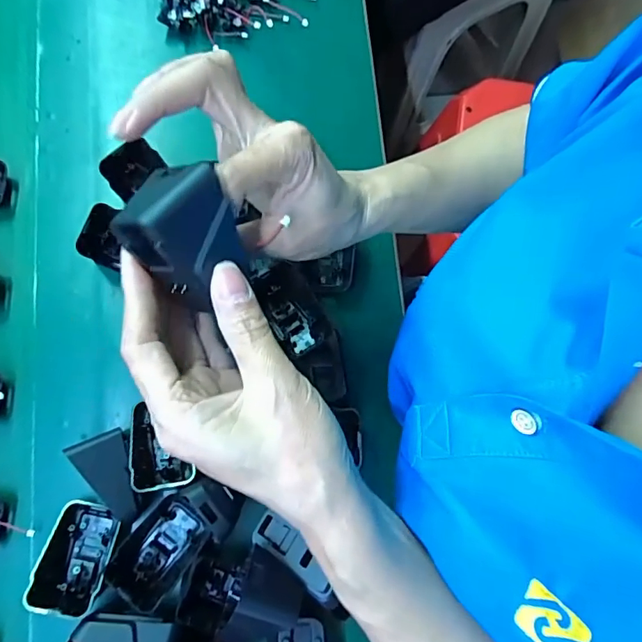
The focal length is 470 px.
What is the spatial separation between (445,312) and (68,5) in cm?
45.2

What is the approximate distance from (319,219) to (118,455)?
0.212 meters

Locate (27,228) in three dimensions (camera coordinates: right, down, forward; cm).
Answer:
(-25.2, -7.9, 38.1)

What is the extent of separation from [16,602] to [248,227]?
1.108 ft

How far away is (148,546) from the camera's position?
32.0cm

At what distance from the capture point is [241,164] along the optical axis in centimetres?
21.1

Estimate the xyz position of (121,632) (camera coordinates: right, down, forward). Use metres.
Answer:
(-0.130, 0.202, 0.284)

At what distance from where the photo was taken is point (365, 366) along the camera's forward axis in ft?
1.285

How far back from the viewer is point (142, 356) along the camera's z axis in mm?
193

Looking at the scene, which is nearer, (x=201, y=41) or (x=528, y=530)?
(x=528, y=530)

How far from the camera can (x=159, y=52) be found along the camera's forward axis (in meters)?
0.420

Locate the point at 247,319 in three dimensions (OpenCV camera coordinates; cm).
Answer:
(-3.3, 0.0, 20.1)

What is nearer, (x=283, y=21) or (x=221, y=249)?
(x=221, y=249)

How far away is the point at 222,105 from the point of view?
21.7cm

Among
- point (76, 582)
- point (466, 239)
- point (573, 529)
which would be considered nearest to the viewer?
point (573, 529)

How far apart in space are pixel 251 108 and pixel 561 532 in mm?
217

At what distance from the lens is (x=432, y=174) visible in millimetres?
313

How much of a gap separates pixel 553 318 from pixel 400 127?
1001 millimetres

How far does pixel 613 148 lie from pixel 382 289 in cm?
23.2

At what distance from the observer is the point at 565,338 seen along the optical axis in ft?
0.637

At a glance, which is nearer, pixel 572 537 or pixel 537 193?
pixel 572 537

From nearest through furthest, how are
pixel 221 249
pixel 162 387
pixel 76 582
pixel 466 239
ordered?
1. pixel 162 387
2. pixel 221 249
3. pixel 466 239
4. pixel 76 582

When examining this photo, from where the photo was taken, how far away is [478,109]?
2.439 feet
